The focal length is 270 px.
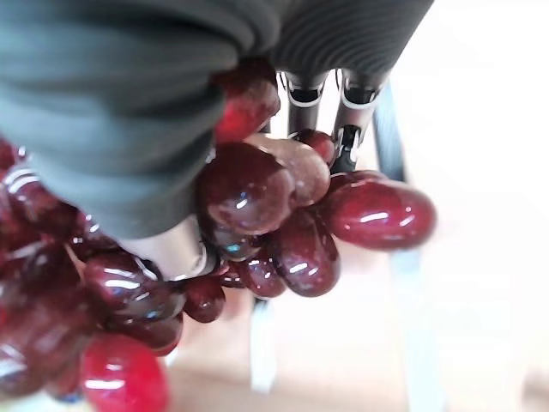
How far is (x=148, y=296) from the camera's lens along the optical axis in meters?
0.09

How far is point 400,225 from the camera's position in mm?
98

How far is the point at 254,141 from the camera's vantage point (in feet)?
0.30

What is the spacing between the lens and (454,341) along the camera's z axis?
0.14m

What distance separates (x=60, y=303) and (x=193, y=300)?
4.4 centimetres

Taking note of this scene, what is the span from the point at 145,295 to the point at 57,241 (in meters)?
0.03

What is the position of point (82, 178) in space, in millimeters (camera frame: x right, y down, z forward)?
(-32, -7, 49)

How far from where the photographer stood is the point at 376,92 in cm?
10.3

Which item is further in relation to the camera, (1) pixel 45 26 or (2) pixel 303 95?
(2) pixel 303 95

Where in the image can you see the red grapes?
(284,207)

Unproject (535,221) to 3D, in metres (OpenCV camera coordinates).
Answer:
(0.139, 0.001, 0.135)

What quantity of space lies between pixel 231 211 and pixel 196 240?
0.63 inches

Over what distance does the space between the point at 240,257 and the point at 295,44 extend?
0.209 feet

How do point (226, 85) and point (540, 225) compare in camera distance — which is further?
point (540, 225)

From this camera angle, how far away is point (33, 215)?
0.08 meters

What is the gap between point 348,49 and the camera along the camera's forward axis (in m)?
0.07

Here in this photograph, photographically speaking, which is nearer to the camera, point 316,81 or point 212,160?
point 212,160

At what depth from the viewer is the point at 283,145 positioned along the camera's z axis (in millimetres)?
96
